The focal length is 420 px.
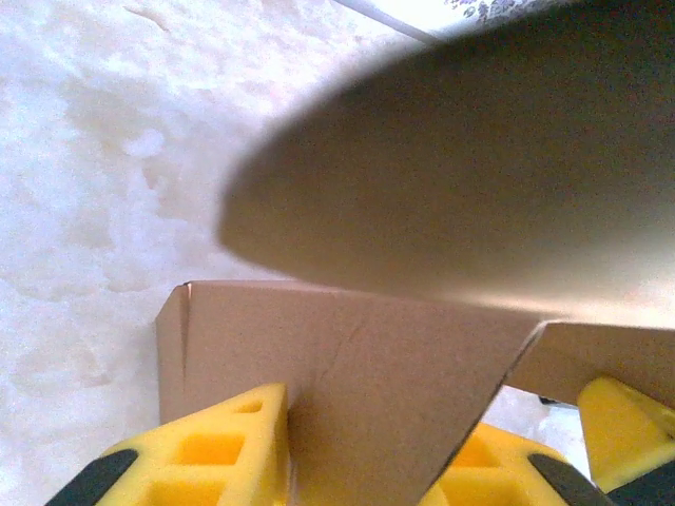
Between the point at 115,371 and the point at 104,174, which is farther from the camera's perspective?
the point at 104,174

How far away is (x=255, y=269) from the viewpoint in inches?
9.85

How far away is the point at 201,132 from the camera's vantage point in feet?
0.880

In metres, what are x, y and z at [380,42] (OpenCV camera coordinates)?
(0.052, -0.225, 0.434)

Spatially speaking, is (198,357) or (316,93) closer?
(198,357)

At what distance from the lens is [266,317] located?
10.0 centimetres

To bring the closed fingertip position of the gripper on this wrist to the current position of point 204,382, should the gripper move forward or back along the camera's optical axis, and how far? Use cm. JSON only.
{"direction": "forward", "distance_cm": 4.5}

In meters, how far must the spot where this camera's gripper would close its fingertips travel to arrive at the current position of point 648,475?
0.117

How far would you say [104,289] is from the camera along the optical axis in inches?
7.94

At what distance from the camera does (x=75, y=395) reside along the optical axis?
179 millimetres

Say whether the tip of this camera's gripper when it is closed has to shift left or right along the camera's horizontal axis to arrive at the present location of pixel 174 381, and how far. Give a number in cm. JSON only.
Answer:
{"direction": "left", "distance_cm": 6.5}

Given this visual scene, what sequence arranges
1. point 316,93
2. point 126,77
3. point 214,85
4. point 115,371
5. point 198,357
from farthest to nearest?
point 316,93
point 214,85
point 126,77
point 115,371
point 198,357

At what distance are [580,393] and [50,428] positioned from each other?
21.8cm

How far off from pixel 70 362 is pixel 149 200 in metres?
0.093

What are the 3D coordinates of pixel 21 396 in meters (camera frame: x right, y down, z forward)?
(-0.127, 0.058, 0.169)

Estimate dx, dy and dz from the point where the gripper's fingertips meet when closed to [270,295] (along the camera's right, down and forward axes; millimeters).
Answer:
(-15, -25, 5)

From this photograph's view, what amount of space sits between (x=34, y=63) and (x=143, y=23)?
0.081m

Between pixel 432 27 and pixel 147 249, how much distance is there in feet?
1.482

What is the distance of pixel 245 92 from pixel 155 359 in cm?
20.0

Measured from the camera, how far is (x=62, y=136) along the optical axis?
219 millimetres

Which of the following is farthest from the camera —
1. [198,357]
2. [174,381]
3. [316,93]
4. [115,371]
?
[316,93]

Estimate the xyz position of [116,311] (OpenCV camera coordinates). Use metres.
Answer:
(-0.104, 0.027, 0.200)

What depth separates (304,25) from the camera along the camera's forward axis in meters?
0.372

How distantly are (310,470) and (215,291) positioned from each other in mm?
67

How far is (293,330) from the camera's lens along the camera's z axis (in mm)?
89

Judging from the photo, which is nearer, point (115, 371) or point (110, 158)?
point (115, 371)

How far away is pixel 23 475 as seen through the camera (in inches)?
6.31
